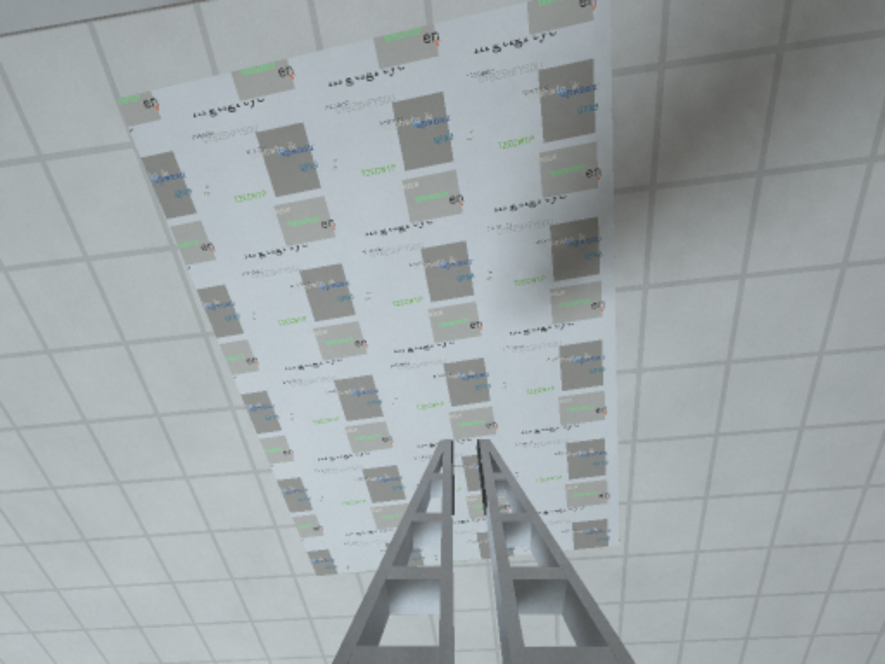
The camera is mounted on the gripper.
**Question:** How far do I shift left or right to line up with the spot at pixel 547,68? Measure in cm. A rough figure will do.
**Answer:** 3 centimeters to the right

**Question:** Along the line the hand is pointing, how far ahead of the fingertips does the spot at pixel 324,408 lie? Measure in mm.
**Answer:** Around 59 millimeters

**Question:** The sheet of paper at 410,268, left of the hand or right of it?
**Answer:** Left

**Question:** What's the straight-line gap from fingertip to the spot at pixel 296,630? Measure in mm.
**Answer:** Around 259 millimeters

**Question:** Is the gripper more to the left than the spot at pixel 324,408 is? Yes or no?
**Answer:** No

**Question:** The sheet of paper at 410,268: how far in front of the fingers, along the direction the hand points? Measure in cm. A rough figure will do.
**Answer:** Around 6 centimeters

